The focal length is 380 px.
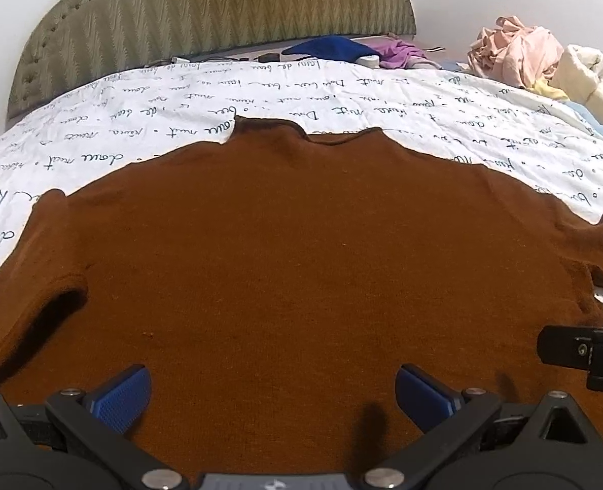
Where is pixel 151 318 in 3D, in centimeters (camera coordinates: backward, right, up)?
(-19.4, -8.2, -4.0)

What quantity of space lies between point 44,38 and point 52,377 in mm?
996

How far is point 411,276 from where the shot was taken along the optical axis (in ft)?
0.751

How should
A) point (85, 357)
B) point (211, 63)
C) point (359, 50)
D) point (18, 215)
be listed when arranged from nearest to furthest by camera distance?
point (85, 357)
point (18, 215)
point (211, 63)
point (359, 50)

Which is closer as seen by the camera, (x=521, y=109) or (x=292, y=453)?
(x=292, y=453)

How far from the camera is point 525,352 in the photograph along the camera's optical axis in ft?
0.601

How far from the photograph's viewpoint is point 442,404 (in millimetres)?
100

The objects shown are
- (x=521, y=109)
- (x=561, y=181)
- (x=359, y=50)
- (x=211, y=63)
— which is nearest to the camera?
(x=561, y=181)

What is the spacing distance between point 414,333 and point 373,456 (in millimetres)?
74

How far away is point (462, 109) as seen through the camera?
1.795 feet

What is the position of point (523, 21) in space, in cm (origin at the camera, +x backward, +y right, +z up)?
(-156.3, 123.8, 125.4)

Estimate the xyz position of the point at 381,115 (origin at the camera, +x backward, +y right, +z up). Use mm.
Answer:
(-477, 107, 172)

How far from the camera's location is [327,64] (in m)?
0.637

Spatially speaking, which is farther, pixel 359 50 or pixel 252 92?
pixel 359 50

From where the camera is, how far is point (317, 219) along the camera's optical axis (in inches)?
10.72

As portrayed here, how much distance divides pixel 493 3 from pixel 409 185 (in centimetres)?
211.2

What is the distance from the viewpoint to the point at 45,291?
0.167 m

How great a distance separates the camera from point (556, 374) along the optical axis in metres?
0.170

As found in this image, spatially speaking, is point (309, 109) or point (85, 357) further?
point (309, 109)

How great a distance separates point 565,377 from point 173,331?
0.222 m

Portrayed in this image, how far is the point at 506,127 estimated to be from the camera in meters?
0.518

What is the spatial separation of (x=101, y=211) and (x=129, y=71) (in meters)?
0.512

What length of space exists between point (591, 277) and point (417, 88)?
1.515 ft
